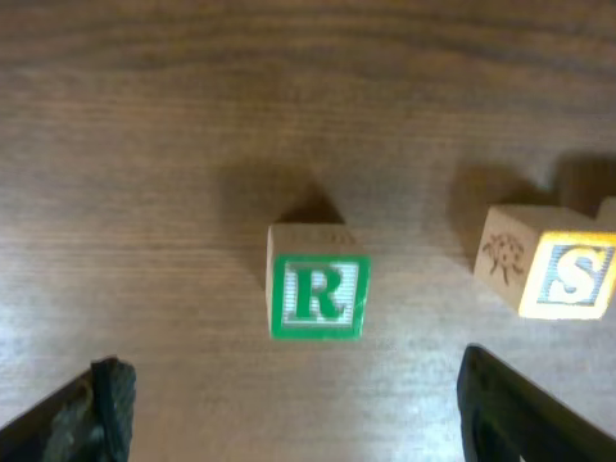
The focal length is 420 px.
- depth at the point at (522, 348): 188 mm.
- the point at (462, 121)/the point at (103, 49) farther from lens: The point at (462, 121).
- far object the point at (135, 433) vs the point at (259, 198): The point at (135, 433).
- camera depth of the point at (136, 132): 138 mm.
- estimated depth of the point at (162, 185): 145 mm.
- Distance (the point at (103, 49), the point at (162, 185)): 47 mm.
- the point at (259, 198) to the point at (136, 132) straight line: 48 mm.
